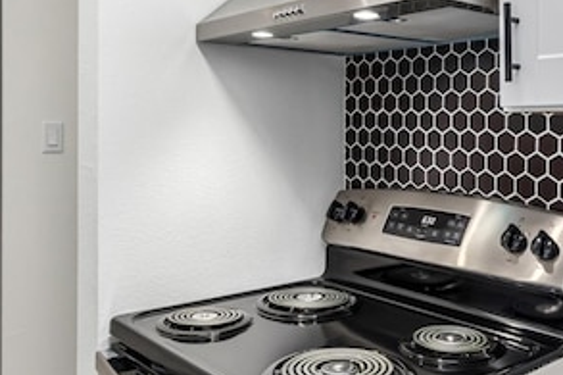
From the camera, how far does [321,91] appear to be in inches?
73.6

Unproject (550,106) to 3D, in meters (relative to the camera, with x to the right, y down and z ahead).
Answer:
(0.43, -0.13, 1.00)

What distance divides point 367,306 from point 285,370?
19.4 inches

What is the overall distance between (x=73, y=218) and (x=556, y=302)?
1.91 metres

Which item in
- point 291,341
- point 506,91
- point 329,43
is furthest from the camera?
point 329,43

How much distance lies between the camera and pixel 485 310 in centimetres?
143

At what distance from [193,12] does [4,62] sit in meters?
1.12

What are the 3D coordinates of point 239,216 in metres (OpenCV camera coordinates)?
(-0.10, 0.07, 1.75)

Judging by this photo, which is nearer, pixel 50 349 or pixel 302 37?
pixel 302 37

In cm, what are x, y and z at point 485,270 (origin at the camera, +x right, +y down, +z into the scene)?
(45, 18, 142)

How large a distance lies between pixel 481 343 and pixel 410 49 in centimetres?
78

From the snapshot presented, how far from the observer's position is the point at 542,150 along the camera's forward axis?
1384 millimetres

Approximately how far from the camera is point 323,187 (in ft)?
6.23

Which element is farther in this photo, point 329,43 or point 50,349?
point 50,349

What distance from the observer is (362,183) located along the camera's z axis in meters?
1.89

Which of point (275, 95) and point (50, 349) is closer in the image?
point (275, 95)

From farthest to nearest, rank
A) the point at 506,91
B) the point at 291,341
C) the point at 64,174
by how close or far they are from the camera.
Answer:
the point at 64,174 > the point at 291,341 > the point at 506,91

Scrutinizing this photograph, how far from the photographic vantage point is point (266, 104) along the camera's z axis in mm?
1772

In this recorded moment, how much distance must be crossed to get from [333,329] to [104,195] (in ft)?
1.93

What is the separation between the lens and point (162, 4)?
1.60 metres

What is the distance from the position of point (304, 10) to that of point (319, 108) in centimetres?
62

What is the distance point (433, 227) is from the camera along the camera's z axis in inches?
61.6

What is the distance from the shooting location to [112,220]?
61.9 inches
